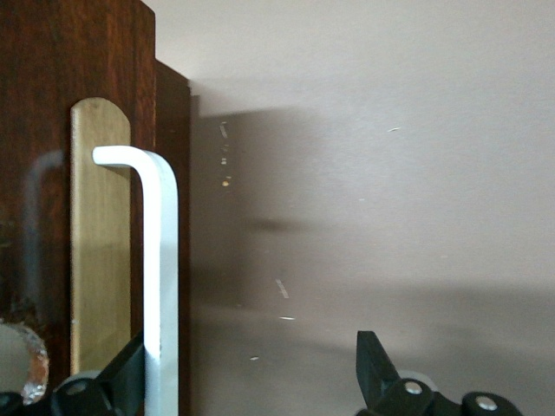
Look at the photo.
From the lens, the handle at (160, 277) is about 133 millimeters away.
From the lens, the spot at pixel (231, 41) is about 285 millimeters away.
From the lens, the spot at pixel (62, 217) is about 140 millimeters away.
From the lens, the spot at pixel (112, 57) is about 161 millimeters away.
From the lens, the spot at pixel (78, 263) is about 143 millimeters away.
